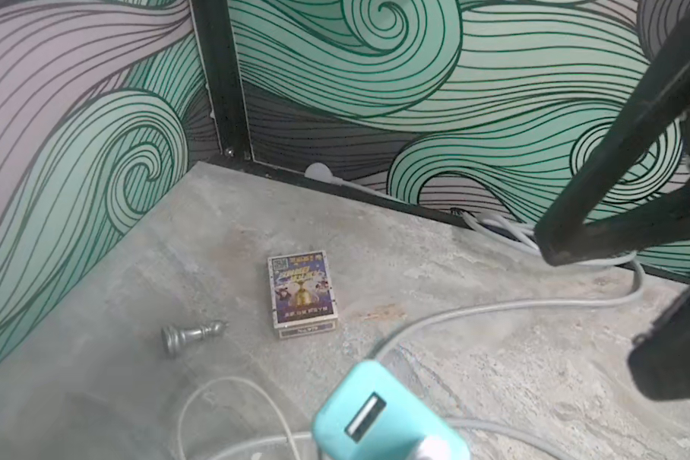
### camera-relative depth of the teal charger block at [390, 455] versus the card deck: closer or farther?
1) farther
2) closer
2

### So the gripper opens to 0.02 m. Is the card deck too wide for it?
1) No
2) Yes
2

